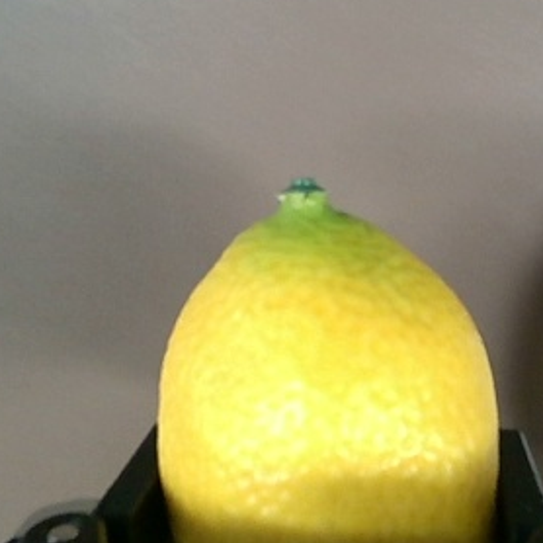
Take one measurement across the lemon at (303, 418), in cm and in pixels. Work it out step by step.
True size ≈ 5.9 cm
Edges: (159, 418), (497, 418)
Apparent size = 497 − 159 = 338 px
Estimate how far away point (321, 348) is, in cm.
12.0
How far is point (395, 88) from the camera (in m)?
0.258
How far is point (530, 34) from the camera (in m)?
0.256
